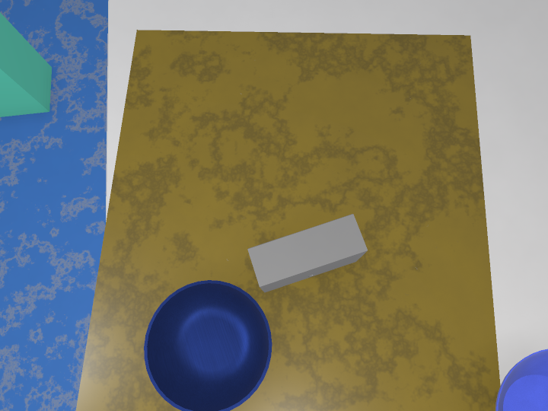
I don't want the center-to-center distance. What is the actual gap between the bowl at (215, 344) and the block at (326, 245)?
12 millimeters

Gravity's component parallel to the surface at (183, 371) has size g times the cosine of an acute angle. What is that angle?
58 deg

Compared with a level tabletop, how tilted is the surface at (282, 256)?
0 deg

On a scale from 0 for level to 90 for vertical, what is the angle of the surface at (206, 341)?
0 deg

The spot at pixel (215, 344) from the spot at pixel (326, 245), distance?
155 millimeters

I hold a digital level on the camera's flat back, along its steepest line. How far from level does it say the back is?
16 deg

